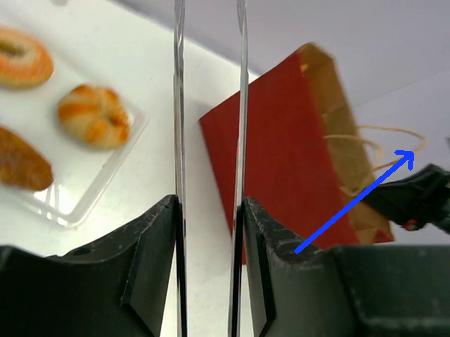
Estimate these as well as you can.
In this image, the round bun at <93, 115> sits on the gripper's left.
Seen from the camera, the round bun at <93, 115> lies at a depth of 40.1 cm.
